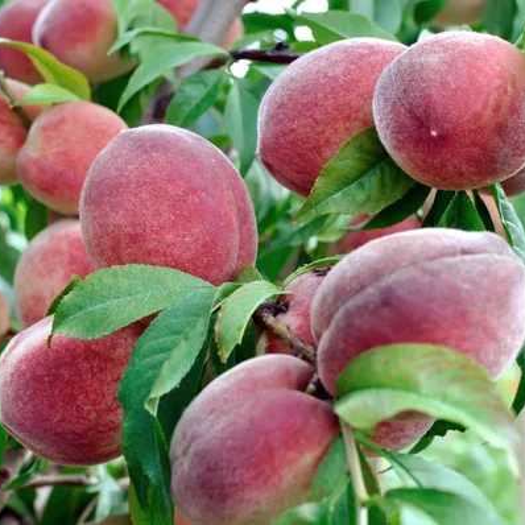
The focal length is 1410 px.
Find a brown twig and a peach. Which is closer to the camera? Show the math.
Brown twig: pixel (281, 331), depth ≈ 54.0 cm
Peach: pixel (422, 300), depth ≈ 46.8 cm
Compare the depths: 46.8 < 54.0
Answer: peach
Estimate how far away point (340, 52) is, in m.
0.61
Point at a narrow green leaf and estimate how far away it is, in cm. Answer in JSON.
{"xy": [424, 391], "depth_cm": 44.7}
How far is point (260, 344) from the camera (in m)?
0.56
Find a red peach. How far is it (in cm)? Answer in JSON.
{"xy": [65, 393], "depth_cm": 57.4}
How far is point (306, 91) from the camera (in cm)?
60.4
